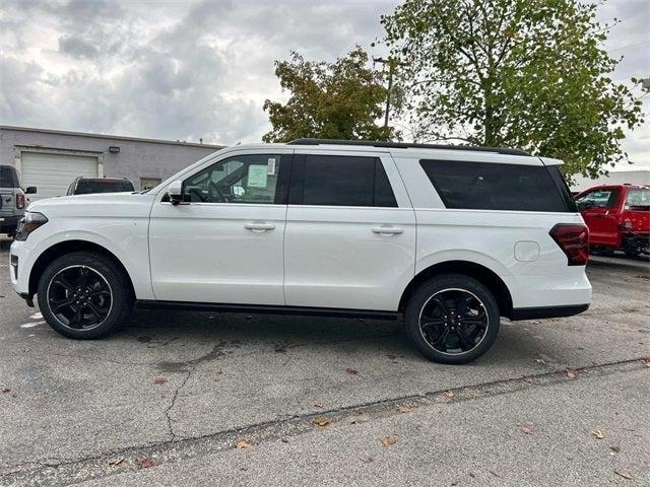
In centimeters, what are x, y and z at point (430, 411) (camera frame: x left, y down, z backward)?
(-76, 122, -338)

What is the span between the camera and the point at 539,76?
35.0ft

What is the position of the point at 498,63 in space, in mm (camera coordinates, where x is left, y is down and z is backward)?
(-4541, -4727, -12234)

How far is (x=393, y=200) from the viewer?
4219 millimetres

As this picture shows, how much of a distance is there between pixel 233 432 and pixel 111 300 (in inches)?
84.5

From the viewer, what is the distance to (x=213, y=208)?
14.0 feet

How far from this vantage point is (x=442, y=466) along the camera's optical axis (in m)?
2.71

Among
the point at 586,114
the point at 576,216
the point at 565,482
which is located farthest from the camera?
the point at 586,114

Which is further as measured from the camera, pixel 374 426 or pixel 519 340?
pixel 519 340

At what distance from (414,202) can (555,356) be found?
2.20 metres

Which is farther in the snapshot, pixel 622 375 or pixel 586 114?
pixel 586 114

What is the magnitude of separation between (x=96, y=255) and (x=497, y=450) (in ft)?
12.3

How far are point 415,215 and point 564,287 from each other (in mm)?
1460

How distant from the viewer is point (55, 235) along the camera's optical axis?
4.36 metres

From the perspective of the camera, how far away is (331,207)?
421cm

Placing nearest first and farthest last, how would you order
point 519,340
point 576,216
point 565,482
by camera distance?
point 565,482 < point 576,216 < point 519,340

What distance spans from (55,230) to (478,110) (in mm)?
10640

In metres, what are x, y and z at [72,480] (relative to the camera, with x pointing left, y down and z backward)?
(1.32, 1.24, -2.45)

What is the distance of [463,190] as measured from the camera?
167 inches

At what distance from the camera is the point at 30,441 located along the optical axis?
2.77 metres

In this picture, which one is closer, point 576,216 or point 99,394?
point 99,394

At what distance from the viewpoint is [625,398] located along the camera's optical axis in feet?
12.3

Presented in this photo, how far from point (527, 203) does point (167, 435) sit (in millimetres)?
3450
